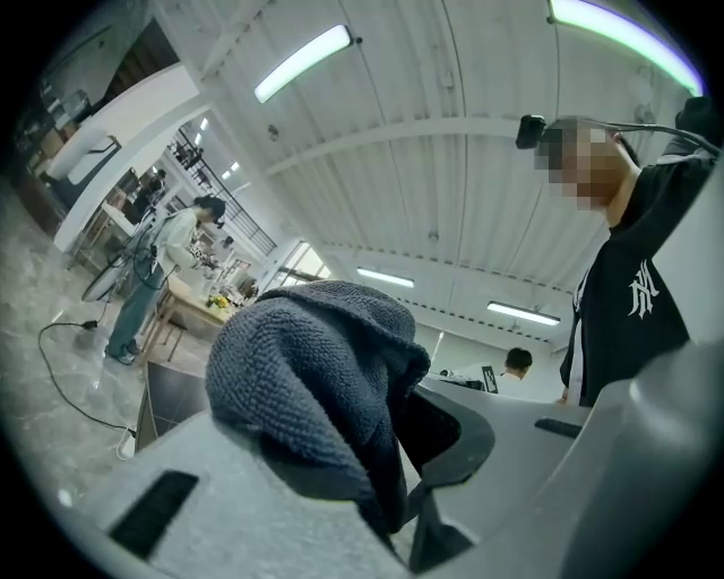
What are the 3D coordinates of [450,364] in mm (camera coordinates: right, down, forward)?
(2135, 1903, 3927)

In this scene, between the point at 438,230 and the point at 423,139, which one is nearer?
the point at 423,139

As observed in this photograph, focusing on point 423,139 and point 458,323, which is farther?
point 458,323

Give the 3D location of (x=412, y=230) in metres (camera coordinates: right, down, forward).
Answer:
(0.665, -0.887, 2.399)

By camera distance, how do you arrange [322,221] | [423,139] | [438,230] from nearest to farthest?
[423,139] < [438,230] < [322,221]

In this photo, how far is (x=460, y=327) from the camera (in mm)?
4064

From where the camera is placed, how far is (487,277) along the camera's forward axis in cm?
234.2

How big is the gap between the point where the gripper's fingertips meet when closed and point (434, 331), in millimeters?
4767

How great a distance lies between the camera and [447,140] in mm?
1184

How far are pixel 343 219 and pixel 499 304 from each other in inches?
114.83

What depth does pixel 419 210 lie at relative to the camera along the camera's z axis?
205.3cm

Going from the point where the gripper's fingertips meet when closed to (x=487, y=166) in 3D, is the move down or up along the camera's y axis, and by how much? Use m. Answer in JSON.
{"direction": "up", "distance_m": 1.212}

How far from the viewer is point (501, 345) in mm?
3527

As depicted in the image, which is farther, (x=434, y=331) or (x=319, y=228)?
(x=434, y=331)

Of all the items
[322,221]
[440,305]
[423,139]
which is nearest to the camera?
[423,139]

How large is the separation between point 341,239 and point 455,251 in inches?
87.06

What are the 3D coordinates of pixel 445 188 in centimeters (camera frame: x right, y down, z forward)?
(85.3, -111.8, 161.9)

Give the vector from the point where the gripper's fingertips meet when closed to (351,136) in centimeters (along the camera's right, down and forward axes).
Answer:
(-16.9, -162.7, 128.5)

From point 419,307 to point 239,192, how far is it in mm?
8266

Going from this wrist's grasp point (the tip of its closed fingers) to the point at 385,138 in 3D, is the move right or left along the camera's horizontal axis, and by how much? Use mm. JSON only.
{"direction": "right", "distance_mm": 161}

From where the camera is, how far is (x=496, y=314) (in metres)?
3.206

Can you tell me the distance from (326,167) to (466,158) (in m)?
1.748

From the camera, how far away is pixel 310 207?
9.670 ft

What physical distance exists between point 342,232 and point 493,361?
15.797ft

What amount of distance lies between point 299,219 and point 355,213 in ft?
4.180

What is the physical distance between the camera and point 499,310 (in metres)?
2.262

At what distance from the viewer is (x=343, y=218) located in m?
2.864
